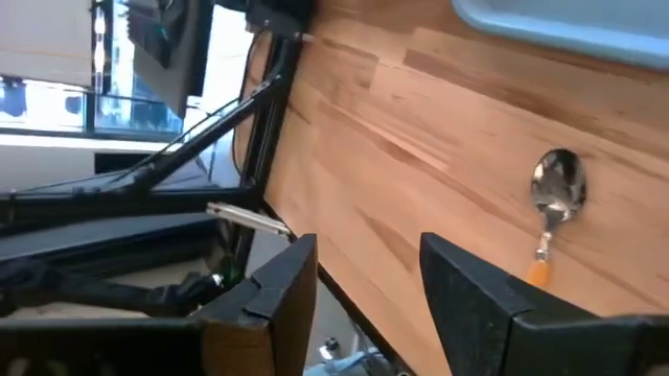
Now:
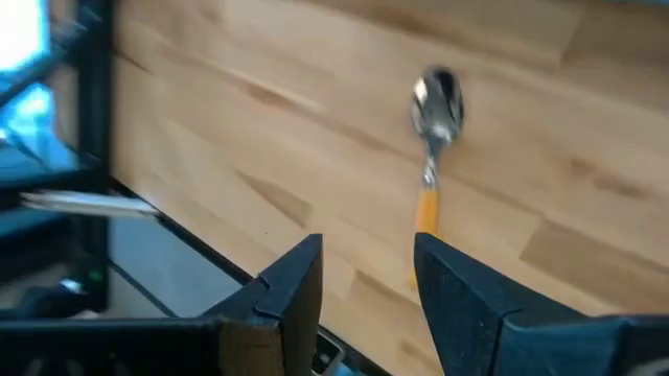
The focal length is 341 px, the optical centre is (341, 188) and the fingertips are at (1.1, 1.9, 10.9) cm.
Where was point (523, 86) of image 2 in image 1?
[657, 178]
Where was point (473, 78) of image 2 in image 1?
[600, 164]
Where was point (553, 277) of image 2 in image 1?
out of view
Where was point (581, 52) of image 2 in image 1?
out of view
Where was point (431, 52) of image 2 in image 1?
[557, 135]
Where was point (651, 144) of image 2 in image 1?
out of view
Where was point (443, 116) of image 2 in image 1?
[562, 195]
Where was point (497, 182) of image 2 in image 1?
[617, 268]
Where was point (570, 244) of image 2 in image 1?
out of view
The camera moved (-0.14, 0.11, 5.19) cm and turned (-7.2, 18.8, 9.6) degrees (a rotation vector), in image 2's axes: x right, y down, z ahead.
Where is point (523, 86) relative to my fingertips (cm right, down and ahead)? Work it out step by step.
Same point in image 1: (657, 178)
Lens distortion: small
With the camera's turn undone = (657, 178) rotated by (7.2, -18.8, -9.6) degrees = (489, 106)
Disparity in x = 489 - 523 = -34 px
Pixels from centre = 489 - 341 = 148 px
Depth = (focal length * move right - pixels from centre * move ahead) / disparity = (341 * (-0.14) - 148 * 5.19) / (-34) = (-47.74 - 768.12) / (-34) = -815.86 / (-34) = 24.0 cm
Right of the camera: about 12.9 cm
Down from the camera: about -7.3 cm
From the fingertips = (right, down, depth) - fingertips = (12.9, -7.3, 24.0) - (1.1, 1.9, 10.9) = (11.8, -9.2, 13.1) cm
Between the fingers? no
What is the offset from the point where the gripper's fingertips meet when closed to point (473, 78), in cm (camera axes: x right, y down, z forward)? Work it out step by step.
Same point in image 1: (600, 164)
Lens distortion: small
With the camera's turn undone = (600, 164) rotated by (7.2, -18.8, -9.6) degrees = (449, 99)
Disparity in x = 449 - 473 = -24 px
Pixels from centre = 449 - 341 = 108 px
Depth = (focal length * move right - pixels from centre * move ahead) / disparity = (341 * (-0.14) - 108 * 5.19) / (-24) = (-47.74 - 560.52) / (-24) = -608.26 / (-24) = 25.3 cm
Right of the camera = (x - centre x) * depth / focal length = (473 - 341) * 25.3 / 341 = 9.8 cm
Down from the camera = (y - centre y) * depth / focal length = (78 - 188) * 25.3 / 341 = -8.2 cm
From the fingertips = (right, down, depth) - fingertips = (9.8, -8.2, 25.3) - (1.1, 1.9, 10.9) = (8.7, -10.1, 14.4) cm
Between the fingers? no
